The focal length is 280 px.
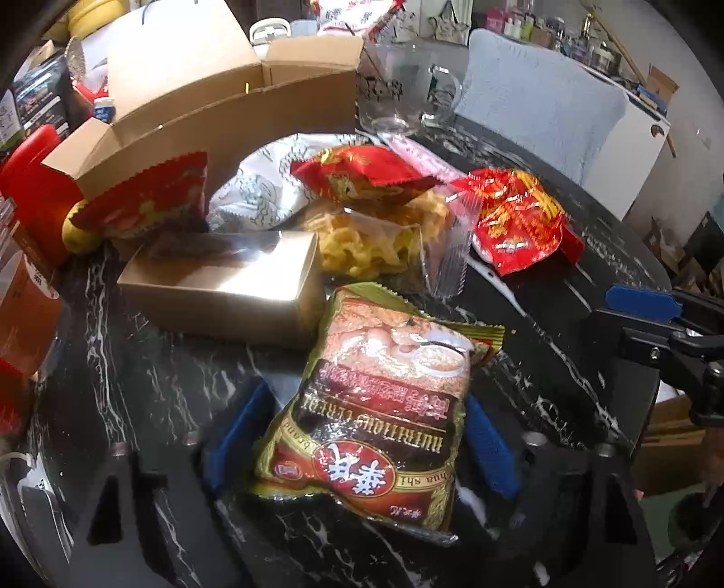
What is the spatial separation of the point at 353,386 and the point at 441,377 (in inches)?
1.18

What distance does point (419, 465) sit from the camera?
3.00 inches

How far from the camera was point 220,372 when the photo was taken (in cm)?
12.3

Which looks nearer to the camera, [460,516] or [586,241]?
[460,516]

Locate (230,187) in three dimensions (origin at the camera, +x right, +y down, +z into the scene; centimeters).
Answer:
(-6.9, -6.3, 12.6)

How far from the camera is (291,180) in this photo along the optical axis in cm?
14.0

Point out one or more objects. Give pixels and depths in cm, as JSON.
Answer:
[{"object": "large open cardboard box", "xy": [226, 109], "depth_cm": 13.3}, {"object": "white patterned bag", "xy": [263, 181], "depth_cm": 12.6}, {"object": "black marble table", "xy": [136, 385], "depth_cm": 11.4}, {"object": "small open box", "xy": [226, 281], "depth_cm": 9.7}]

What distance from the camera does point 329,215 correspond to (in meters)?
0.138

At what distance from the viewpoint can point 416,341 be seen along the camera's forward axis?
0.098m

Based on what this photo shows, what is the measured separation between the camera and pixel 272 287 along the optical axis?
96 millimetres

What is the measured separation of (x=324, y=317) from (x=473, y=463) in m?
0.093

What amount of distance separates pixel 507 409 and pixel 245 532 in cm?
13.3

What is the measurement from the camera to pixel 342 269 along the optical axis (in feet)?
0.461

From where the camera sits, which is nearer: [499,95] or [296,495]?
[296,495]

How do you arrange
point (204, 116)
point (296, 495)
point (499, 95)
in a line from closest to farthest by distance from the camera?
point (296, 495), point (204, 116), point (499, 95)

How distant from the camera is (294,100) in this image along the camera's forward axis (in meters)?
0.160

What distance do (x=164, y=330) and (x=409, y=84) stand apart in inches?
11.64

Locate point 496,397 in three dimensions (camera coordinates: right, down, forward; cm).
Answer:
(6.5, 4.4, 11.8)
